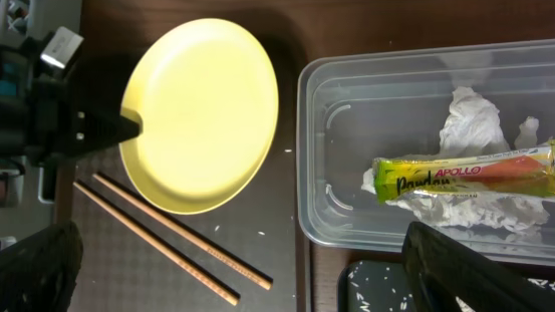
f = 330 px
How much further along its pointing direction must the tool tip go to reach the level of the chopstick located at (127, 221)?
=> Roughly 8.8 in.
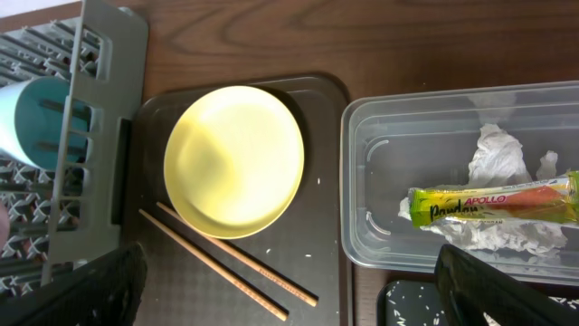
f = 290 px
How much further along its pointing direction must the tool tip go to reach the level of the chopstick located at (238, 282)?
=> Roughly 7.3 in.
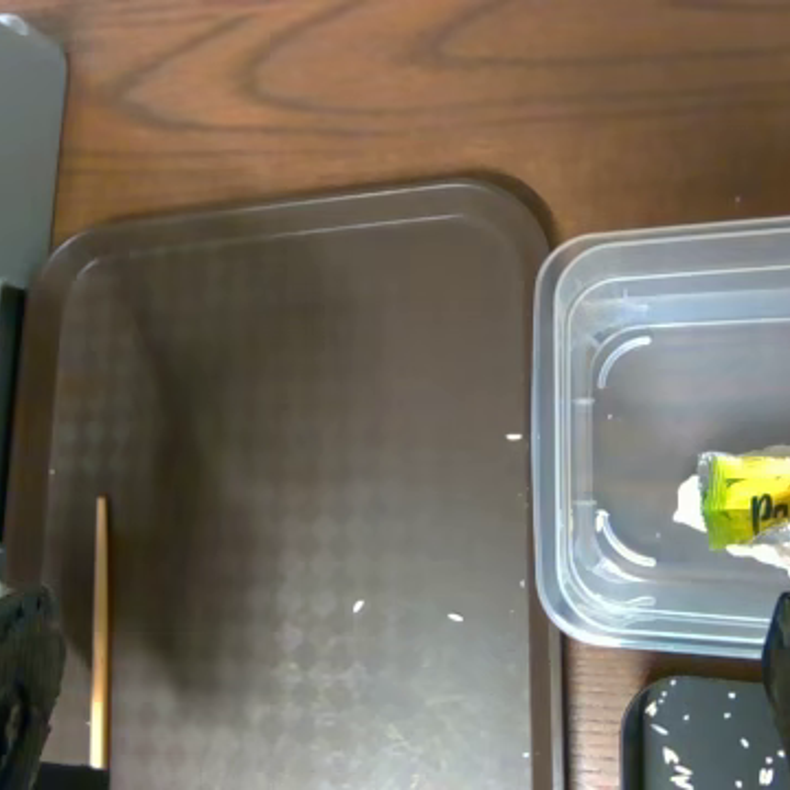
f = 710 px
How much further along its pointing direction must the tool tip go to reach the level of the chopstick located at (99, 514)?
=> Roughly 10.1 in.
